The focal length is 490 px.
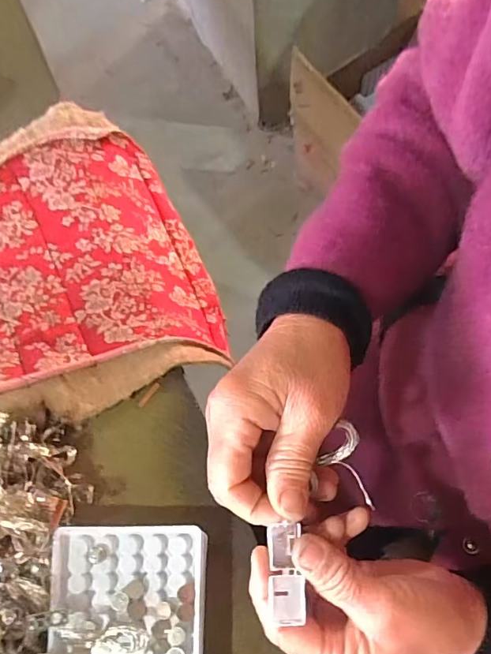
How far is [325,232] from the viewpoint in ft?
1.052

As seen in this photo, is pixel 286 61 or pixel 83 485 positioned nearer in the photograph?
pixel 83 485

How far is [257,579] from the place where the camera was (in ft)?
0.774

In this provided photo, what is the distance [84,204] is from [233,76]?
111.0 cm

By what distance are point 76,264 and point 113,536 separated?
0.215m

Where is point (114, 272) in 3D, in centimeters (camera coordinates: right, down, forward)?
(-9.7, -2.5, 41.7)

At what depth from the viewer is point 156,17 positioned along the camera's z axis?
1.661 meters

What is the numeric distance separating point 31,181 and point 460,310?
0.347 metres

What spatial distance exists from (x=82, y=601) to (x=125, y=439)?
0.120 metres

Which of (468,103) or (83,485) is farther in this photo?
(83,485)

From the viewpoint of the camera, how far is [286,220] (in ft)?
4.406

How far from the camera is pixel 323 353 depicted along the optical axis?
0.267 metres

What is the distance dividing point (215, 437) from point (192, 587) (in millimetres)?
105

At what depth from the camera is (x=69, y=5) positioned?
1.614 metres

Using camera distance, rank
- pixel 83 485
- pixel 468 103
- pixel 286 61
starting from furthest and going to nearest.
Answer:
1. pixel 286 61
2. pixel 83 485
3. pixel 468 103

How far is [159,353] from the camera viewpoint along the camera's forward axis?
0.378 metres

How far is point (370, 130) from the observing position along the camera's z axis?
36.6 cm

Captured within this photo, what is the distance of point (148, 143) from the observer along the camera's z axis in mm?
1474

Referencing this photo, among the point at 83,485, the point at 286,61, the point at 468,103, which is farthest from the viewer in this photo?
the point at 286,61

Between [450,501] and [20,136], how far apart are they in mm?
456

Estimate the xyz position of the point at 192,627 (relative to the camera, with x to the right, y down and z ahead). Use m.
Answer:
(-0.034, 0.190, 0.265)

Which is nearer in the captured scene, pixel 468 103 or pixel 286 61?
pixel 468 103

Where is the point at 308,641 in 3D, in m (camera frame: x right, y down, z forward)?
(0.034, 0.171, 0.222)
